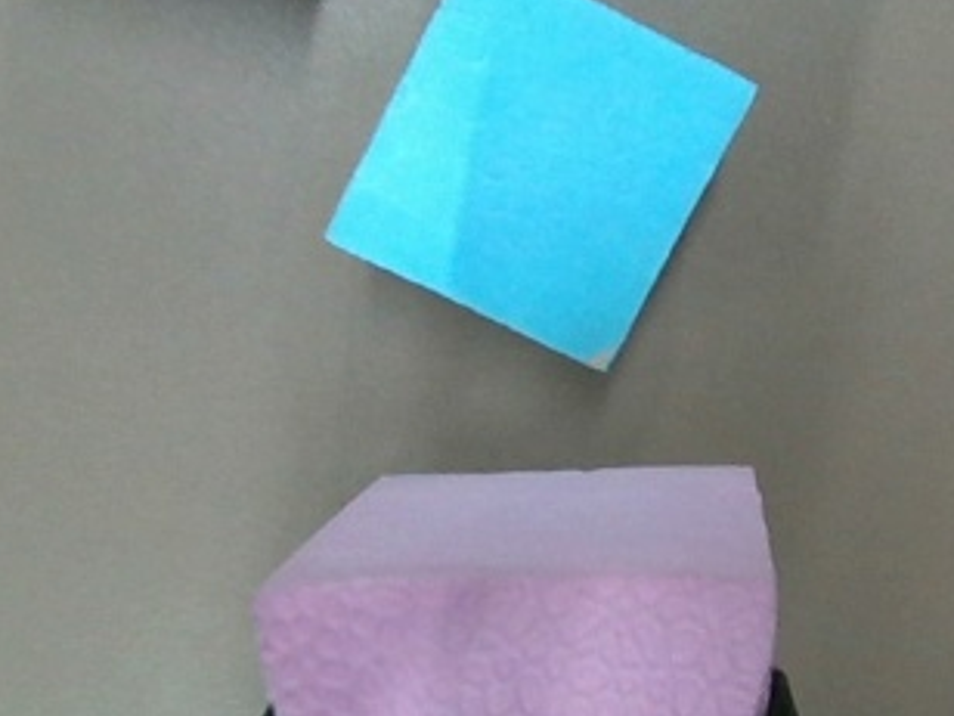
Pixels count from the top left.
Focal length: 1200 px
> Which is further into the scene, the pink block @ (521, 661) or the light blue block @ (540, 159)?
the light blue block
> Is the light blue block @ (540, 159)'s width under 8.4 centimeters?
yes
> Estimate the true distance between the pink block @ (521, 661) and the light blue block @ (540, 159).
10.6 centimeters
